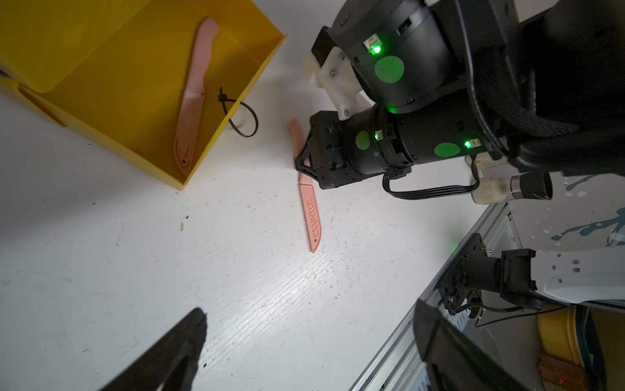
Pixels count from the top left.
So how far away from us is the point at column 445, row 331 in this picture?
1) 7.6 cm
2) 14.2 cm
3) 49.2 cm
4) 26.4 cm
1
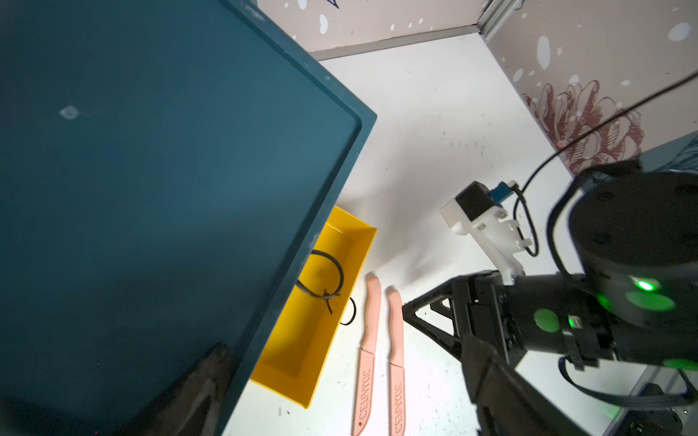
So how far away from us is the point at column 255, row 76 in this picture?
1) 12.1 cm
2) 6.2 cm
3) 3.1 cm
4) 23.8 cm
1
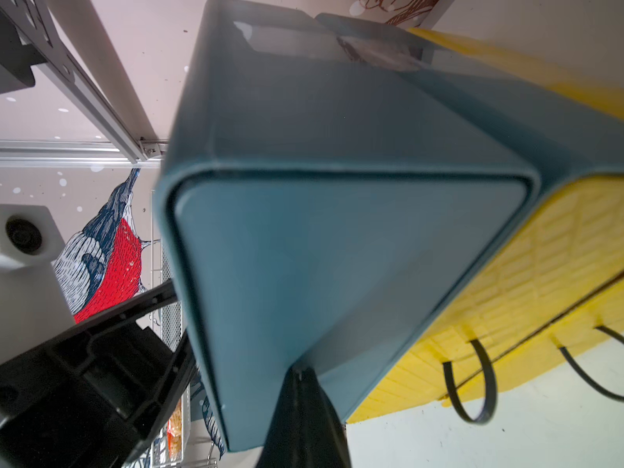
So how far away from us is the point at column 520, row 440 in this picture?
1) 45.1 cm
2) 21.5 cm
2
